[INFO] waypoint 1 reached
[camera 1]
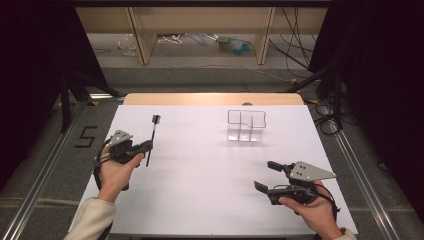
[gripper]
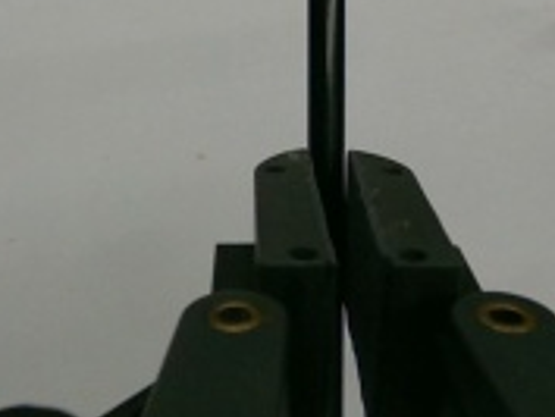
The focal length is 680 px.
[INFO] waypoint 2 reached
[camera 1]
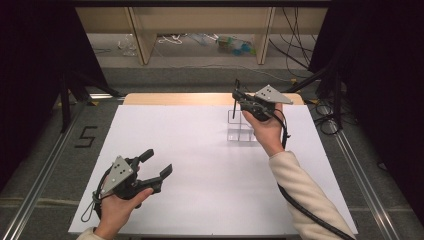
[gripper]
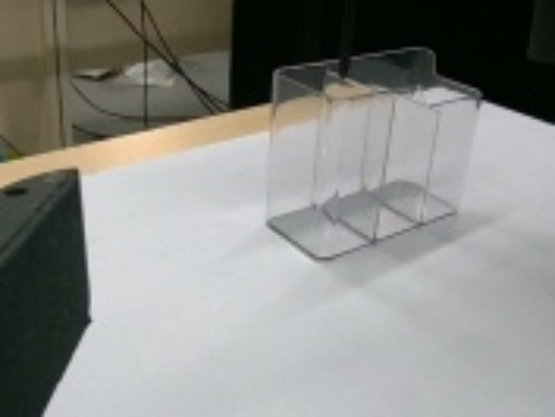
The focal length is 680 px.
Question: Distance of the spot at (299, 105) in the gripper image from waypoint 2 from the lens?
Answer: 14.9 inches.

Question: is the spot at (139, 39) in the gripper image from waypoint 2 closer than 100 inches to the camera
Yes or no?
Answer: Yes.

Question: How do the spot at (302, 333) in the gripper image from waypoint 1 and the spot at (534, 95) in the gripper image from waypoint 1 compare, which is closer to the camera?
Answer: The spot at (302, 333) in the gripper image from waypoint 1.

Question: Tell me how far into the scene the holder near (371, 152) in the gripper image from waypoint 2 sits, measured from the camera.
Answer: 15.3 inches.

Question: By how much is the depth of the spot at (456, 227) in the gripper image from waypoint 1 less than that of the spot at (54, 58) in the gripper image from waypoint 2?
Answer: 55.2 inches.

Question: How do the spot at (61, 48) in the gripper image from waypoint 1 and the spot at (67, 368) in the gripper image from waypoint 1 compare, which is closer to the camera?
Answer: The spot at (67, 368) in the gripper image from waypoint 1.

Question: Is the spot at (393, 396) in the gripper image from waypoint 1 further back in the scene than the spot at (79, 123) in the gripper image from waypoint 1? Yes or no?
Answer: No.

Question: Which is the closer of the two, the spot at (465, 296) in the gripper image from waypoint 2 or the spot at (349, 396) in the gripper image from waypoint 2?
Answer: The spot at (349, 396) in the gripper image from waypoint 2.

